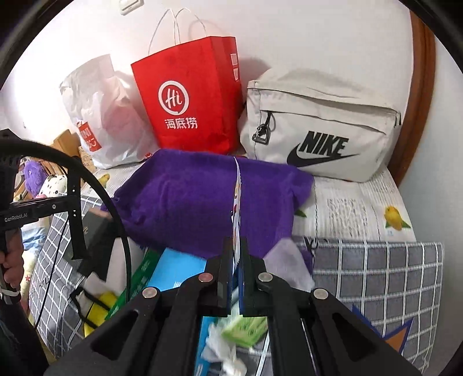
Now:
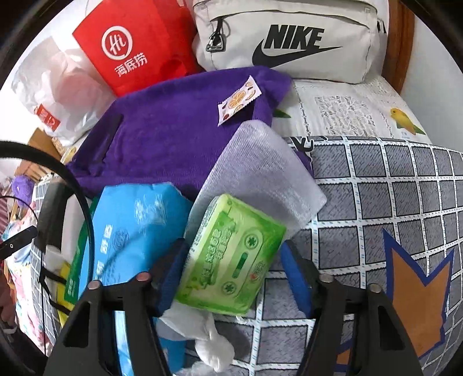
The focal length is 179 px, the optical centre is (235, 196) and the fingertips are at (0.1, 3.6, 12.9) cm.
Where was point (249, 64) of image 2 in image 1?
[283, 161]
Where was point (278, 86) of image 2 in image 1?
[302, 192]
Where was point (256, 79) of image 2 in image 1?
[287, 181]
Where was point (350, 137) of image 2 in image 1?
[344, 241]
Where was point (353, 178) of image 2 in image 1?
[339, 271]
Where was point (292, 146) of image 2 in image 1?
[303, 245]
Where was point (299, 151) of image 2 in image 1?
[308, 250]
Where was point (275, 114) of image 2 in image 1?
[296, 213]
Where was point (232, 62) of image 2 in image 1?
[271, 156]
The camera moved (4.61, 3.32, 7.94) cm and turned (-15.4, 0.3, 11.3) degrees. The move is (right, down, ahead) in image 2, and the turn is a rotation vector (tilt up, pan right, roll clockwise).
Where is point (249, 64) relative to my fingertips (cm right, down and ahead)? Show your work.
In image 1: (283, 161)
Lens distortion: too large to triangulate
Depth ≈ 21.5 cm
Right of the camera ≈ 2.1 cm
Down from the camera ≈ -20.0 cm
Offset = (right, down, depth) - fingertips = (2.1, -20.0, 21.5) - (0.1, 3.6, 12.9) = (2.0, -23.6, 8.6) cm
If I closed now, would that point be between the fingertips? no
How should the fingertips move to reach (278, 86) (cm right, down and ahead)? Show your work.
In image 1: (302, 192)
Lens distortion: too large to triangulate
Depth ≈ 18.4 cm
Right of the camera ≈ 5.3 cm
Down from the camera ≈ -13.4 cm
Offset = (right, down, depth) - fingertips = (5.3, -13.4, 18.4) - (0.1, 3.6, 12.9) = (5.2, -17.0, 5.5) cm
If I closed now, would that point be between the fingertips? no
